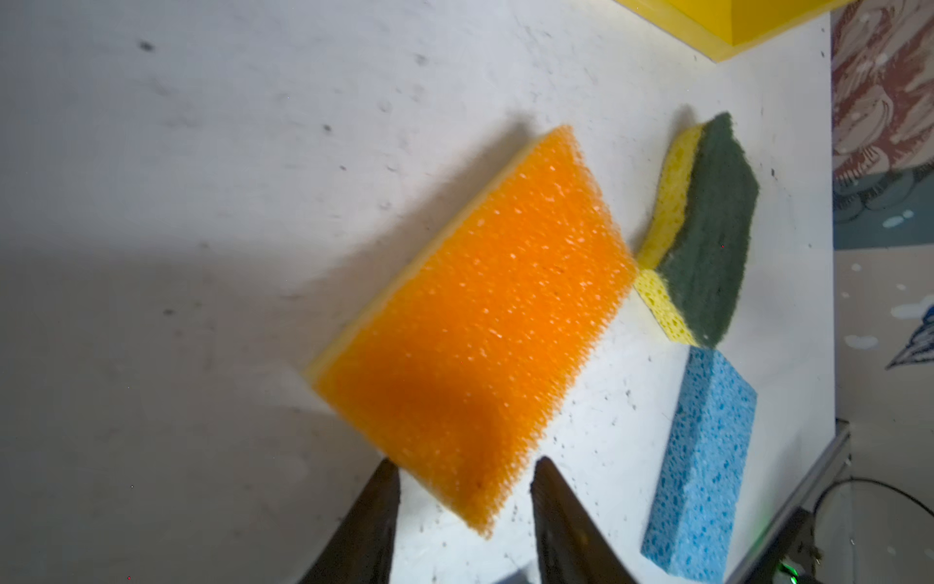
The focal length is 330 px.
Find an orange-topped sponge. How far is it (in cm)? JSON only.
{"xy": [449, 374], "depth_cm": 9.5}
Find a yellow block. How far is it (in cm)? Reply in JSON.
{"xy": [721, 27], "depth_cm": 20.3}
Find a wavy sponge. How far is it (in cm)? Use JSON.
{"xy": [692, 254], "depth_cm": 16.5}
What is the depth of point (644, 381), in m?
0.183
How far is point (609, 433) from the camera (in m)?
0.167
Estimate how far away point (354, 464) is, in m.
0.100
